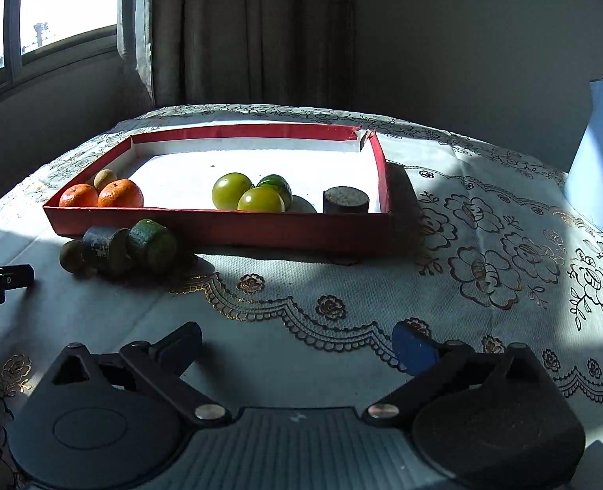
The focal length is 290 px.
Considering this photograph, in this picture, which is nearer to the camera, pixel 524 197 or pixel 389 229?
pixel 389 229

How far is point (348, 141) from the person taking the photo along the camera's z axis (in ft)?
1.100

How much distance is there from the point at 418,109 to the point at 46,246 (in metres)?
1.232

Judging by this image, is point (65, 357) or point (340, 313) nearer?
point (65, 357)

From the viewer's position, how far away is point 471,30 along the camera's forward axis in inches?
29.17

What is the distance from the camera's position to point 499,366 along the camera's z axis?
0.065 meters

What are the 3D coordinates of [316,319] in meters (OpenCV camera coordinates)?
(0.009, 0.042, 0.163)

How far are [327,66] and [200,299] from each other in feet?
3.891

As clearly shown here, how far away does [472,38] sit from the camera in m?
0.759

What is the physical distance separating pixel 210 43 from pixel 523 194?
0.808 metres

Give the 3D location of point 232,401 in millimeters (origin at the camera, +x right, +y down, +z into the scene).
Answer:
(-32, 74, 123)

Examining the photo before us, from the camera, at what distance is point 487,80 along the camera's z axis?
81.2 centimetres

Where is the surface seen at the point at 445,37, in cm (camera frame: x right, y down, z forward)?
(54.8, -79.3, 81.8)

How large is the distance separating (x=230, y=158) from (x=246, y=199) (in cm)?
14.8

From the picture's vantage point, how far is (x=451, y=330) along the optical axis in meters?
0.154

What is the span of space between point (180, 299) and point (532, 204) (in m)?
0.398

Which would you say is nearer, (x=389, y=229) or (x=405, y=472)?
(x=405, y=472)

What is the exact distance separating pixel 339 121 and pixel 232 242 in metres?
0.358

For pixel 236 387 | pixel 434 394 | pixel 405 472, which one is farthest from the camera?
pixel 236 387

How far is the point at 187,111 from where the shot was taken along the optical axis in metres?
0.564

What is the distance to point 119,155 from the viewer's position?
0.319 meters

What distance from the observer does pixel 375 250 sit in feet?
0.664

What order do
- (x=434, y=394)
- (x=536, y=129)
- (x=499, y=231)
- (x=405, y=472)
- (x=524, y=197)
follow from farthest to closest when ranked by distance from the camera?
(x=536, y=129), (x=524, y=197), (x=499, y=231), (x=434, y=394), (x=405, y=472)
